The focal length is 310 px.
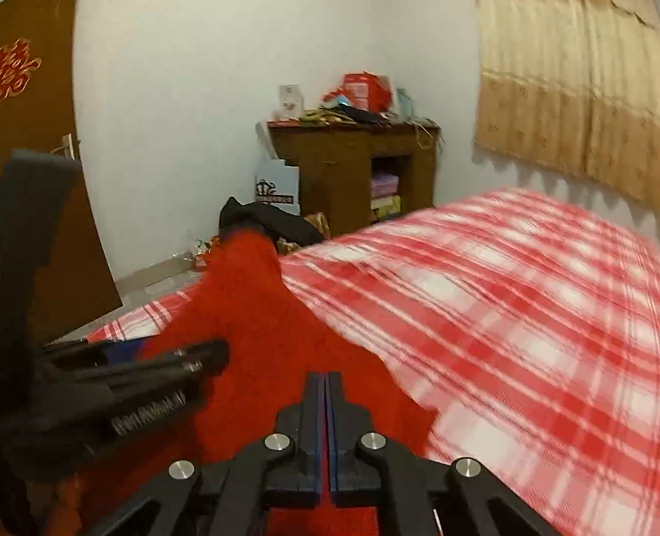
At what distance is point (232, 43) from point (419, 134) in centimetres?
139.7

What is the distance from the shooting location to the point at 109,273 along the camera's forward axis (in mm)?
1303

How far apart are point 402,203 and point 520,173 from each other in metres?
0.93

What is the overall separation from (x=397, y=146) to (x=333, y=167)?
573 millimetres

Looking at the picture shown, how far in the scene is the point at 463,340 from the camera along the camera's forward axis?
31.1 cm

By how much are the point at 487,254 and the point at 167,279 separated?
1732mm

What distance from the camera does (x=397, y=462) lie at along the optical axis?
64 millimetres

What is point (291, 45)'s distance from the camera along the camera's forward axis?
1.70 m

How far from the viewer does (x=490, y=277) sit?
422mm

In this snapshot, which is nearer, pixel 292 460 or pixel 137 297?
pixel 292 460

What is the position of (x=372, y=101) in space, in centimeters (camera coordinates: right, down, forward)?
(31.5, -123.1, 200.8)

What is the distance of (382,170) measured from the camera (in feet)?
6.79

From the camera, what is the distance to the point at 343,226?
180.2cm

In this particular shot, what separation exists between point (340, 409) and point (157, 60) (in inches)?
75.78

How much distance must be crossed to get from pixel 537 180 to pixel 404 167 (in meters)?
0.98

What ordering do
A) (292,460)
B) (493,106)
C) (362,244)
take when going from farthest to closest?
(493,106), (362,244), (292,460)

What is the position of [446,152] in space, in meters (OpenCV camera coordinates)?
(0.925, -0.932, 2.205)

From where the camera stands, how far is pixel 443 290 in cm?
38.8

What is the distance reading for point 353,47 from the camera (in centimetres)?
199.0

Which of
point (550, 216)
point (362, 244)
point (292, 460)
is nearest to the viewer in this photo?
point (292, 460)

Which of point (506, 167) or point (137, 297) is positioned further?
point (506, 167)

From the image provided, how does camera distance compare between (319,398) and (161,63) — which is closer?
(319,398)

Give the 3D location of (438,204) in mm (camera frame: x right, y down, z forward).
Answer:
(901, -542, 2412)
